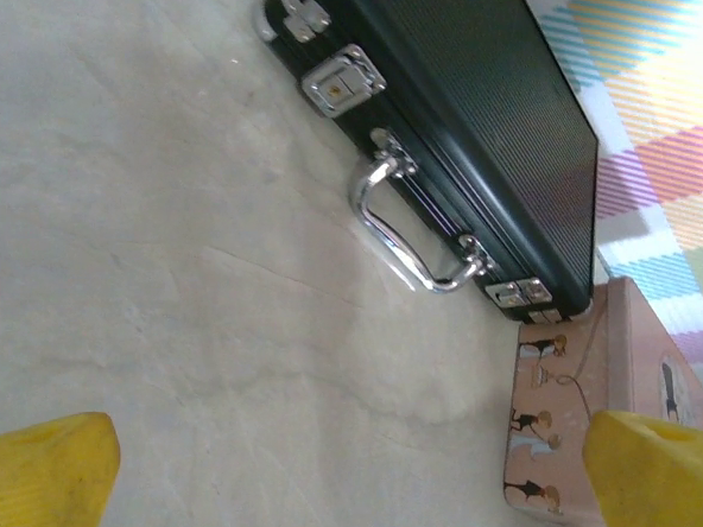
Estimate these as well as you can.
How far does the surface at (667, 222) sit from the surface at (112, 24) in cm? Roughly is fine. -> ~59 cm
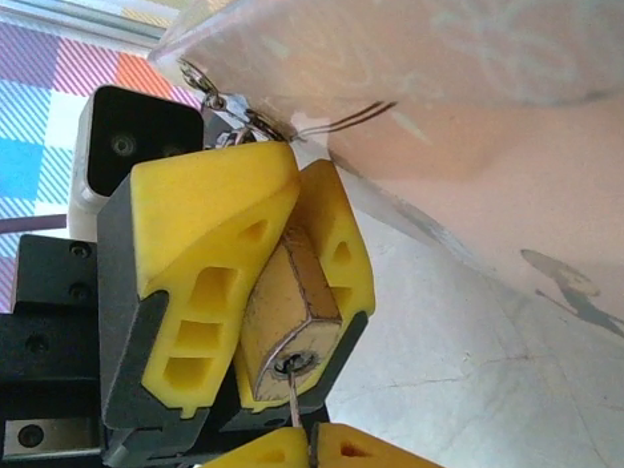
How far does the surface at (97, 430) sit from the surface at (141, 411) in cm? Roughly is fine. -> ~3 cm
